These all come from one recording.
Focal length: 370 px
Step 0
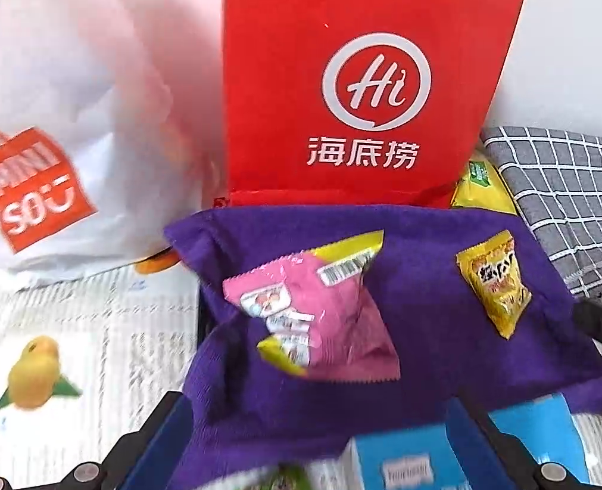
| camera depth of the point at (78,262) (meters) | 0.281 |
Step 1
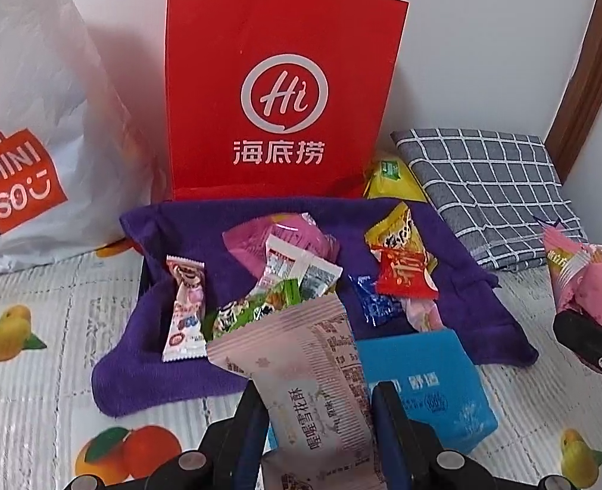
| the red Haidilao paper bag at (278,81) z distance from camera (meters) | 0.325 |
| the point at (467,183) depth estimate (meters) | 0.475 |
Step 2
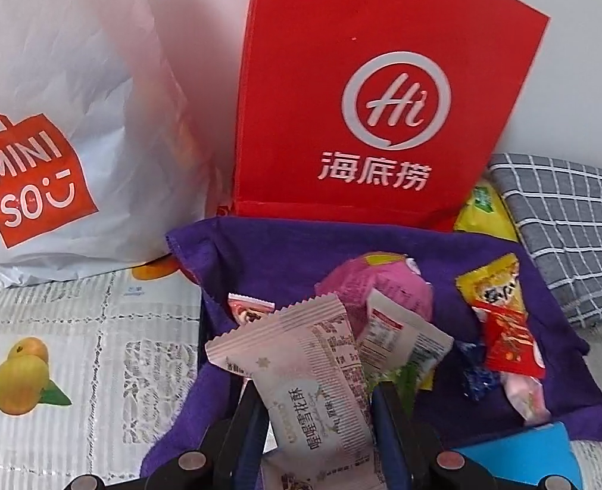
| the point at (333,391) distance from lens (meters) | 0.105 |
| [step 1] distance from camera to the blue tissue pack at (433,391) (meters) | 0.208 |
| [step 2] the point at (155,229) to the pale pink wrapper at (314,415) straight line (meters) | 0.218 |
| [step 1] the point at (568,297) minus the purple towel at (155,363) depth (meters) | -0.079 |
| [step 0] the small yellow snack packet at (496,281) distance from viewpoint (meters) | 0.284 |
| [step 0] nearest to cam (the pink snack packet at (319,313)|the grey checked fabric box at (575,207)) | pink snack packet |
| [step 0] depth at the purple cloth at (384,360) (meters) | 0.247 |
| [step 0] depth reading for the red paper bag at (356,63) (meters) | 0.241 |
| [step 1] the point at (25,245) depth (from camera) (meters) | 0.304 |
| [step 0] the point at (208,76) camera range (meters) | 0.330 |
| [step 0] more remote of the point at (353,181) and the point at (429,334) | point at (353,181) |
